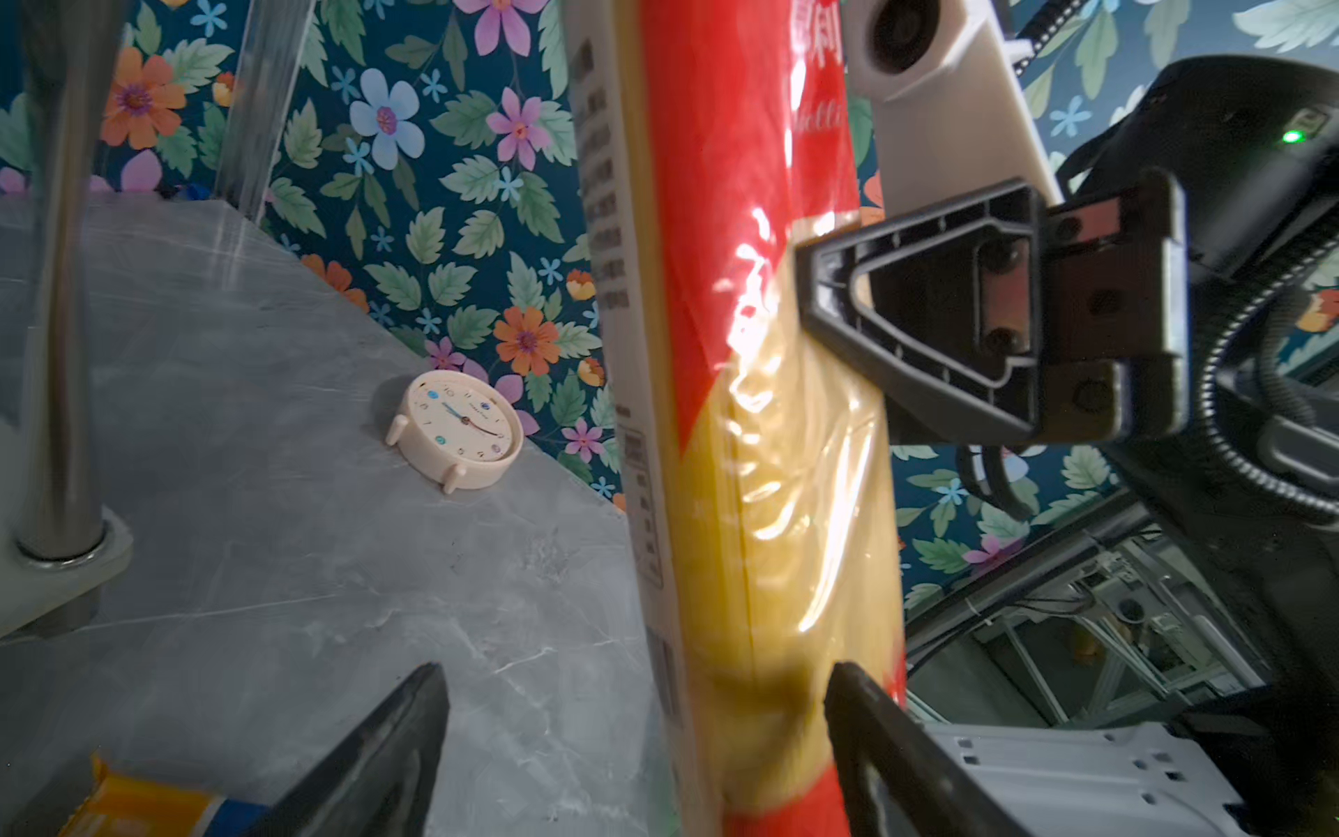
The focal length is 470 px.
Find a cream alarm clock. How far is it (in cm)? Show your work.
Pixel: (461, 427)
Edges: (406, 389), (506, 470)
Span in the image = √((506 - 406)² + (470 - 389)²) = 129 px
Physical span ≈ 11.9 cm
Distance from the camera = focal length · physical span / span in the image = 470 · 11.9 / 129 = 43.4 cm
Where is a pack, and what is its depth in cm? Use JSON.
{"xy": [761, 434], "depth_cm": 8.9}
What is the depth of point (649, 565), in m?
0.097
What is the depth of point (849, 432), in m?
0.107
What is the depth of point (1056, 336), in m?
0.128
